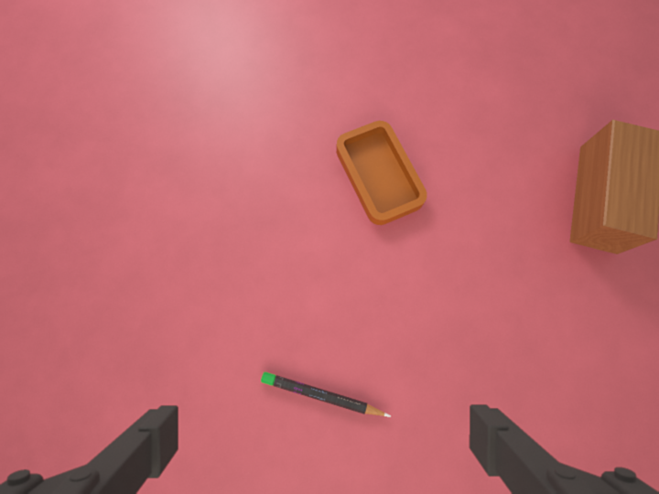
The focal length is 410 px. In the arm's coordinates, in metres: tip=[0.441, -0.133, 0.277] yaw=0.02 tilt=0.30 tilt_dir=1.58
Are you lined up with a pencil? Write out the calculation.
Pencil: pixel (320, 394)
Going straight down, the gripper lands at: (323, 388)
Error right in the image ≈ -0.003 m
Error up in the image ≈ -0.005 m
Image right, in the arm's axes = (cos(yaw), sin(yaw)) = (cos(0.02), sin(0.02)) = (1.000, 0.020)
Image up, in the arm's axes = (-sin(yaw), cos(yaw)) = (-0.020, 1.000)
Move = error right × image right + error up × image up = -0.003 × (1.000, 0.020) + (-0.005) × (-0.020, 1.000) = (-0.003, -0.005) m
Goal = tip + move = (0.441, -0.133) + (-0.003, -0.005) = (0.438, -0.138) m
Distance to move = √((-0.003)² + (-0.005)²) = 0.006 m
Lined up (within 0.02 m)? 0.006 < 0.02, so yes
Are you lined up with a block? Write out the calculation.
Block: pixel (617, 188)
Going straight down, the gripper lands at: (323, 388)
Error right in the image ≈ 0.276 m
Error up in the image ≈ 0.181 m
Image right, in the arm's axes = (cos(yaw), sin(yaw)) = (cos(0.02), sin(0.02)) = (1.000, 0.020)
Image up, in the arm's axes = (-sin(yaw), cos(yaw)) = (-0.020, 1.000)
Move = error right × image right + error up × image up = 0.276 × (1.000, 0.020) + 0.181 × (-0.020, 1.000) = (0.272, 0.187) m
Goal = tip + move = (0.441, -0.133) + (0.272, 0.187) = (0.713, 0.054) m
Distance to move = √(0.272² + 0.187²) = 0.330 m
Lined up (within 0.02 m)? 0.330 ≥ 0.02, so no
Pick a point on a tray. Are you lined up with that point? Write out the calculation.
Tray: pixel (381, 172)
Going straight down, the gripper lands at: (323, 388)
Error right in the image ≈ 0.061 m
Error up in the image ≈ 0.223 m
Image right, in the arm's axes = (cos(yaw), sin(yaw)) = (cos(0.02), sin(0.02)) = (1.000, 0.020)
Image up, in the arm's axes = (-sin(yaw), cos(yaw)) = (-0.020, 1.000)
Move = error right × image right + error up × image up = 0.061 × (1.000, 0.020) + 0.223 × (-0.020, 1.000) = (0.057, 0.224) m
Goal = tip + move = (0.441, -0.133) + (0.057, 0.224) = (0.498, 0.091) m
Distance to move = √(0.057² + 0.224²) = 0.231 m
Lined up (within 0.02 m)? 0.231 ≥ 0.02, so no
